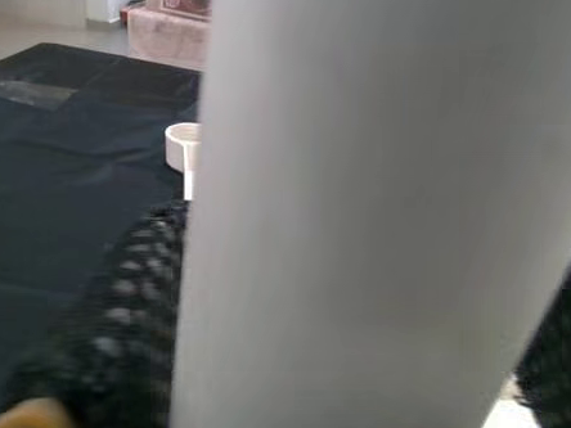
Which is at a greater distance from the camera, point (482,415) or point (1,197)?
Point (1,197).
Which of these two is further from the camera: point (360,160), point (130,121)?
Point (130,121).
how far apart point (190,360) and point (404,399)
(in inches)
1.0 inches.
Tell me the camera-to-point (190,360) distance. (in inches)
2.4 inches.
